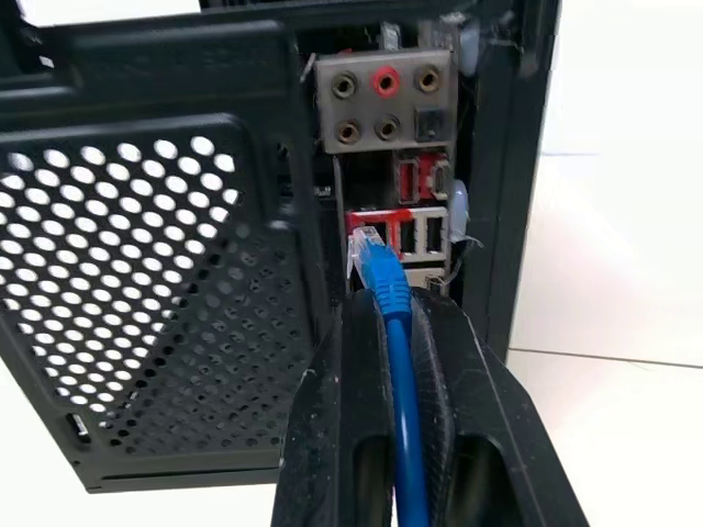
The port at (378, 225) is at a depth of 5.4 in.
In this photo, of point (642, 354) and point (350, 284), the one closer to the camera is point (350, 284).
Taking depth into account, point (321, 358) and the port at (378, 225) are 2.9 in apart.
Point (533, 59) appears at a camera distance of 4.4 in.
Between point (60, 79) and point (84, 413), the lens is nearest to point (60, 79).
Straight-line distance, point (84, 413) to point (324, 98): 6.1 in.
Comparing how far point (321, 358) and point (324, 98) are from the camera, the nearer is point (321, 358).
